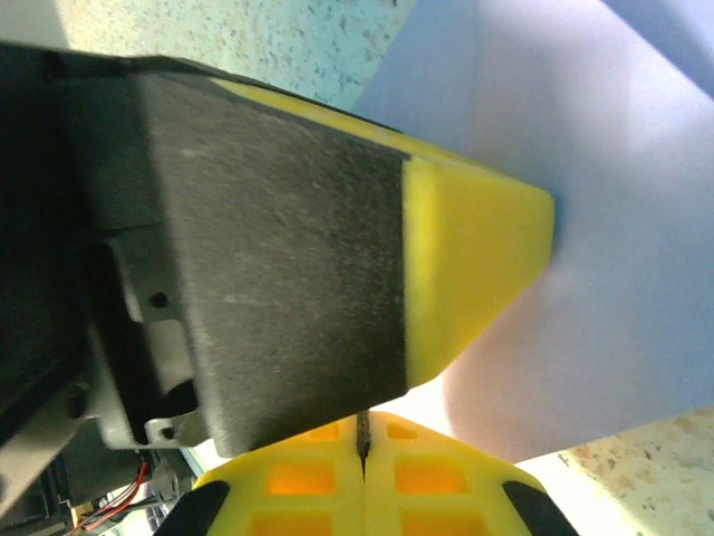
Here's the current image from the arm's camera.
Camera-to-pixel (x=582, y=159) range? About 8 cm from the camera.
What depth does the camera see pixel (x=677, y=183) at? It's 7 cm away.
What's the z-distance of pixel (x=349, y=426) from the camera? 8 cm, roughly.
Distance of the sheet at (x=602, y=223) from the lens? The depth is 8 cm.
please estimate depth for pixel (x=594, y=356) 8 cm.
